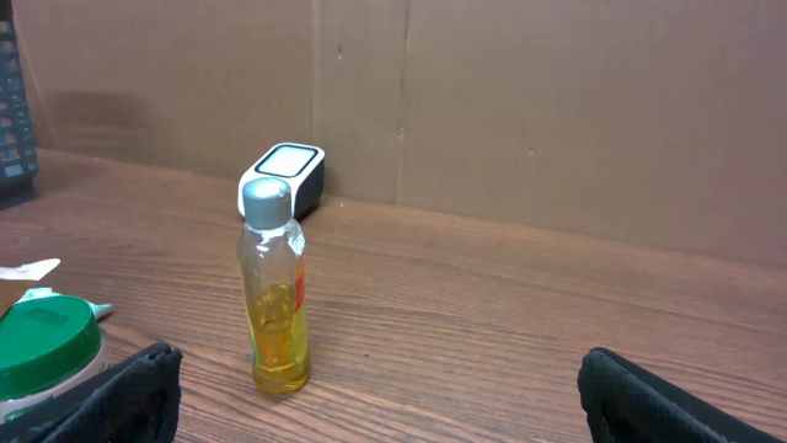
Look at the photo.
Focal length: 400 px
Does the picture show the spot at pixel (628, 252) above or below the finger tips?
above
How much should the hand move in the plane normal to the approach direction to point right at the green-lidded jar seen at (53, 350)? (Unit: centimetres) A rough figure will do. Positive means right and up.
[-20, -9]
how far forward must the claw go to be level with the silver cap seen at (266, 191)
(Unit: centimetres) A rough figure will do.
17
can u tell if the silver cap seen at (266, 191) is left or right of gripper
left
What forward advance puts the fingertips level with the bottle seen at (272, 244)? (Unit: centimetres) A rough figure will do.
16
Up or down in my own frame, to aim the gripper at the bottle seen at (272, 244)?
down
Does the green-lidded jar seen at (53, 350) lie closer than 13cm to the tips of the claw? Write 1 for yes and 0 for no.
0
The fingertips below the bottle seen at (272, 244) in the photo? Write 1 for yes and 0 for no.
1
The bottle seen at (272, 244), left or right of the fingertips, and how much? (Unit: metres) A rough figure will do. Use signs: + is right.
-0.08
